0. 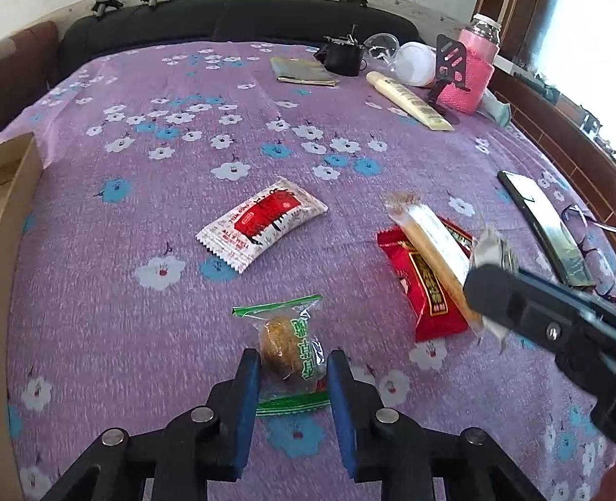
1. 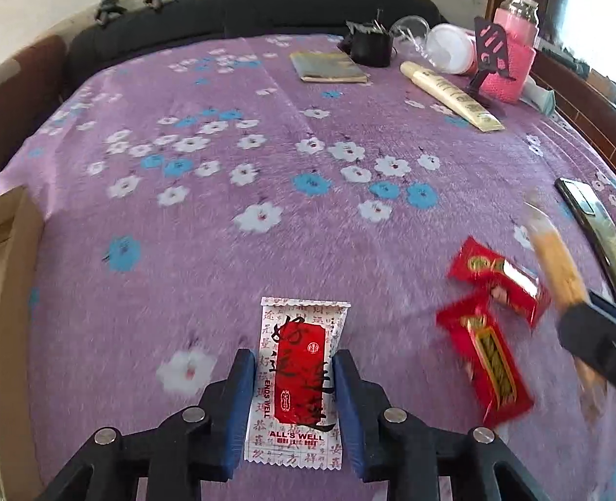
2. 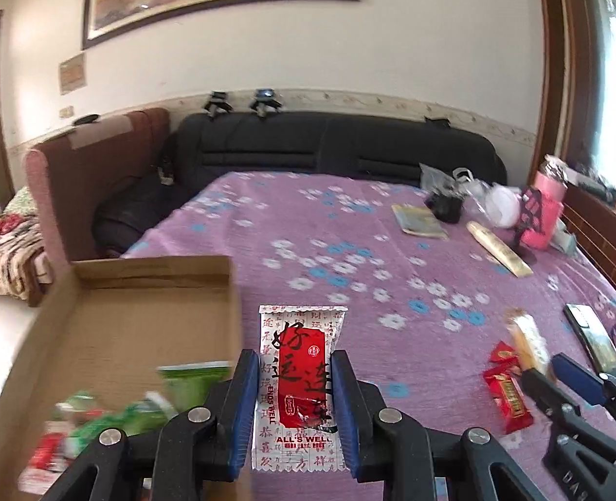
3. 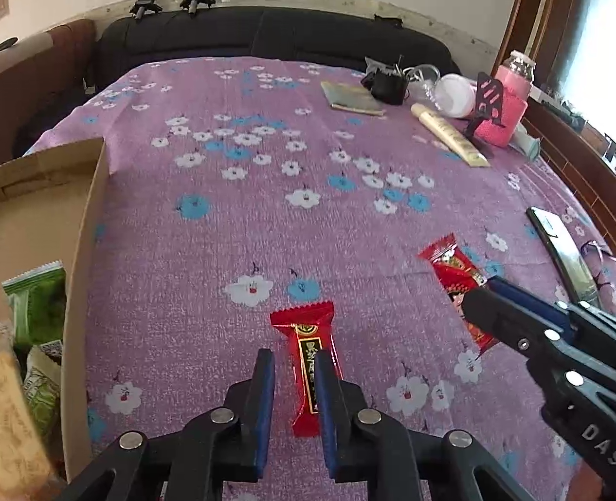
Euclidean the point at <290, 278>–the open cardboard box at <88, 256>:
0.133 m
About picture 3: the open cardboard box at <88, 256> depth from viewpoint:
0.151 m
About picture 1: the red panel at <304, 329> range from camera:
0.122 m
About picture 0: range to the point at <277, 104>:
0.291 m
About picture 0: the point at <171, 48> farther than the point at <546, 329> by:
0.368 m
